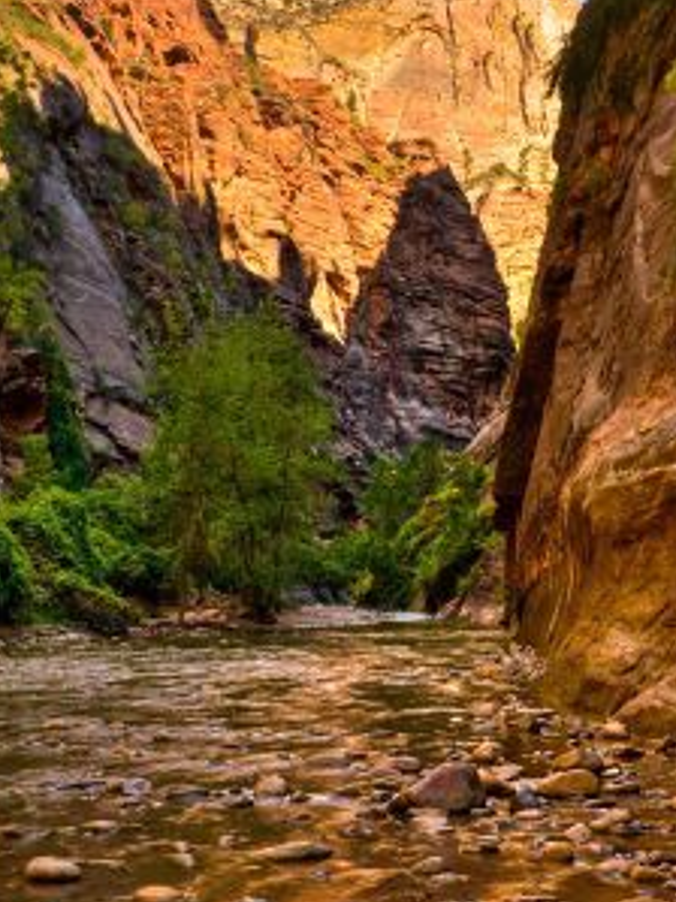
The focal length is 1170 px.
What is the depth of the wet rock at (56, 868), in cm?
581.6
